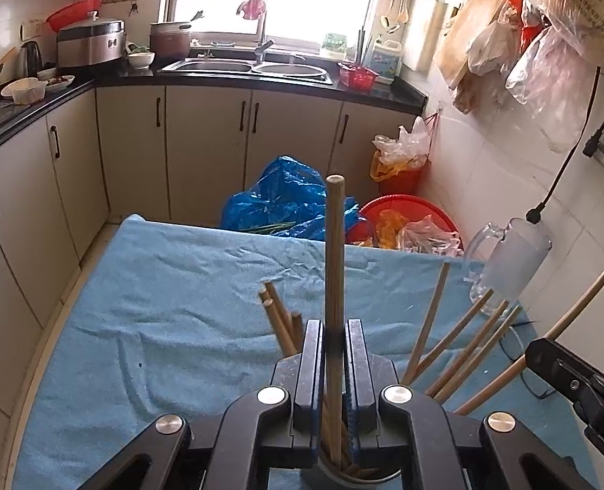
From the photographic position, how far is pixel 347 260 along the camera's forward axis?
20.73 inches

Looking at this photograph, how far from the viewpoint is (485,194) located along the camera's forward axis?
0.819 meters

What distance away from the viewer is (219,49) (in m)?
1.536

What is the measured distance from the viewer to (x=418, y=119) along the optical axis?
1.077 meters

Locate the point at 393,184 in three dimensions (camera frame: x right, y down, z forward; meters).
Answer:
(0.342, -0.230, 1.204)

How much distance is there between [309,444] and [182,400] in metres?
0.299

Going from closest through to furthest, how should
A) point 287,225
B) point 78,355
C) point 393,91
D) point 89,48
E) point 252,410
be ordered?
point 252,410 < point 78,355 < point 287,225 < point 89,48 < point 393,91

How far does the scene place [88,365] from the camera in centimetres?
30.9

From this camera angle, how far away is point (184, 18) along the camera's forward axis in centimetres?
149.0

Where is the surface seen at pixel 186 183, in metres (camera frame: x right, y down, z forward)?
(-0.538, -0.280, 1.455)

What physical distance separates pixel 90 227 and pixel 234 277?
50.87 inches

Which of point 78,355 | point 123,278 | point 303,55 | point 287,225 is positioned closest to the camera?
point 78,355

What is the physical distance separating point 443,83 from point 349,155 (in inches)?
20.01

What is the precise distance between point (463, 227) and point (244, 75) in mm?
1021

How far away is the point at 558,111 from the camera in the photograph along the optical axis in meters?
0.472

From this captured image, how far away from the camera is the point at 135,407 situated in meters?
0.288

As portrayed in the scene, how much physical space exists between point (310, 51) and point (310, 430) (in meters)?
1.906

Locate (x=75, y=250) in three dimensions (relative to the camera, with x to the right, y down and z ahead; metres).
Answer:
(-1.011, 0.026, 1.227)

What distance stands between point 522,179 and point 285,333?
754 millimetres

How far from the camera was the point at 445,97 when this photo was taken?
1063mm

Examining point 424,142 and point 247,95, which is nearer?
point 424,142

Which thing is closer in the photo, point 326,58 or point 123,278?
point 123,278

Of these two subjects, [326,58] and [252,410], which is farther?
[326,58]
